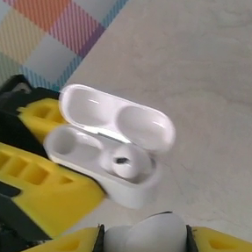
the case at x=118, y=145 depth (from camera): 162 millimetres
the case at x=118, y=145 width: 39 millimetres
the case at x=118, y=145 longest visible dimension: 55 millimetres
